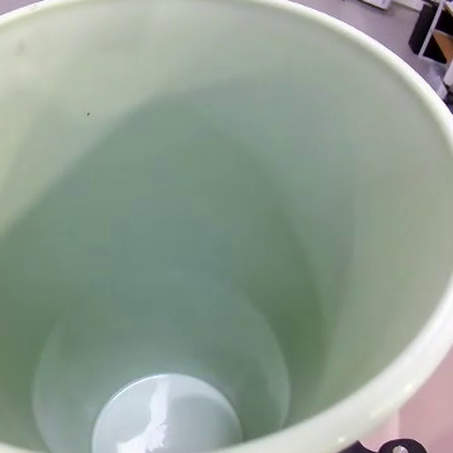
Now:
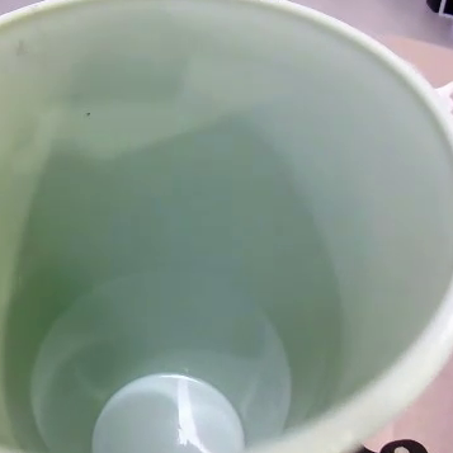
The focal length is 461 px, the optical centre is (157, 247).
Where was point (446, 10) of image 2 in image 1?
[425, 54]
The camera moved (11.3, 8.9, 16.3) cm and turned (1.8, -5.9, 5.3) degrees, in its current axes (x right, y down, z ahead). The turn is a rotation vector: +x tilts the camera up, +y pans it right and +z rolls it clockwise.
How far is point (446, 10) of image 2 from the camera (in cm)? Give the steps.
In image 1: (425, 54)
Lens distortion: too large to triangulate
Depth by eye ≈ 217.5 cm
